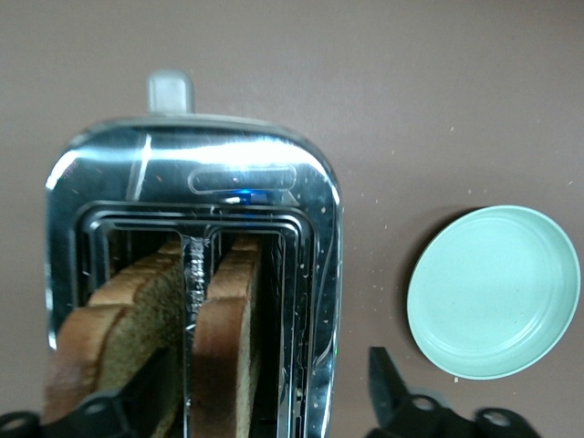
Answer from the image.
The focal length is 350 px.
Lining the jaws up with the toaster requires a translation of 3 cm left and 8 cm up.
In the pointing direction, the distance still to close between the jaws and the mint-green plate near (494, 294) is 23 cm.
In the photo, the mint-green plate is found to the right of the gripper.
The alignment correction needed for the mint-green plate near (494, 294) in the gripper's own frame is 24 cm right and 4 cm down.
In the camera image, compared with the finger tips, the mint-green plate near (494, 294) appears higher.
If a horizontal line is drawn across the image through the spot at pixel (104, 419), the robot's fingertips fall above it.
